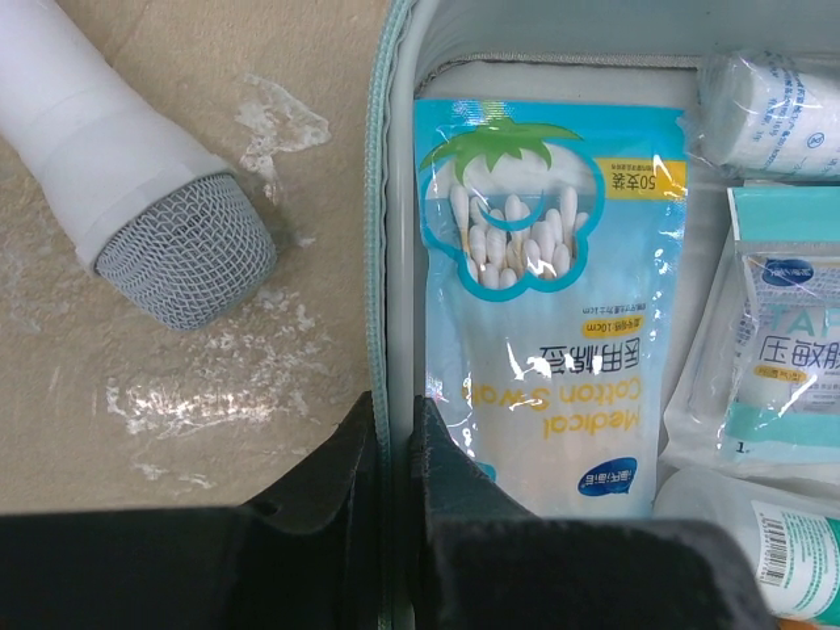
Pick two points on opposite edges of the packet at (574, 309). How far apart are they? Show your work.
Real span ≈ 8.3 cm
Endpoints: (426, 305), (669, 313)
Span in pixels = sqrt((669 - 426)^2 + (313 - 305)^2) = 243 px
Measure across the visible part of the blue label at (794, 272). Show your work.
Real span ≈ 1.5 cm
Endpoints: (764, 272), (813, 272)
Span in pixels = 813 - 764 = 49 px
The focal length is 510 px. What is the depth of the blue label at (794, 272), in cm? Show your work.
Depth = focal length * real span / span in pixels = 510 * 1.5 / 49 = 15.6 cm
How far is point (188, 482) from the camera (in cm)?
18.8
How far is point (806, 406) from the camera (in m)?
0.166
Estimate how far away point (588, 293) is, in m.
0.163
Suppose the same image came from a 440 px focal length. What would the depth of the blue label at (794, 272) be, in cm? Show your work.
Depth = focal length * real span / span in pixels = 440 * 1.5 / 49 = 13.5 cm
